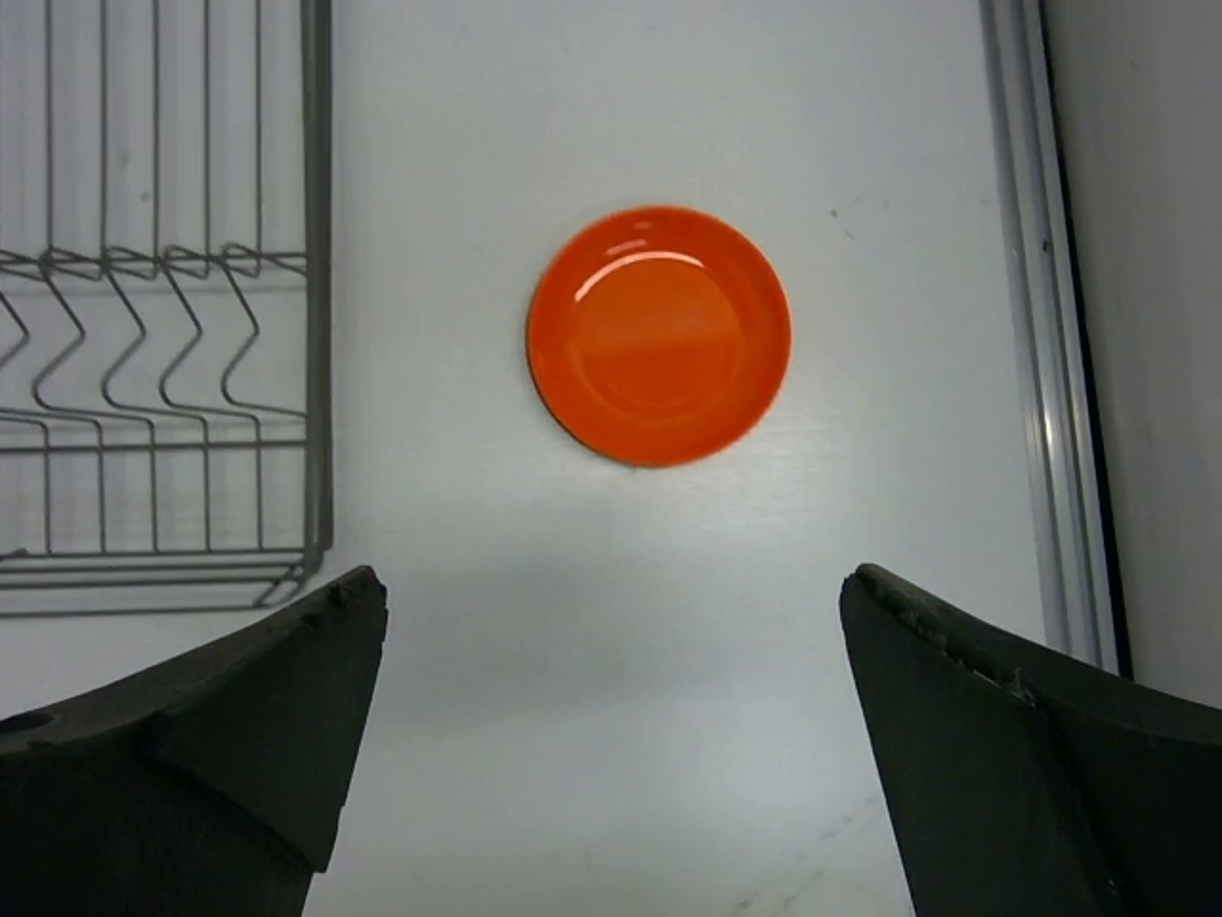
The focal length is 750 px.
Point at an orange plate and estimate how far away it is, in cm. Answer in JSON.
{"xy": [659, 314], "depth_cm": 45.7}
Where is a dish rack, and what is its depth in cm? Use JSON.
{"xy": [167, 125], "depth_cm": 45.1}
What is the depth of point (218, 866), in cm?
8.6
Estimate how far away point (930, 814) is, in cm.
10.7
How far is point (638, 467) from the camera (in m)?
0.455
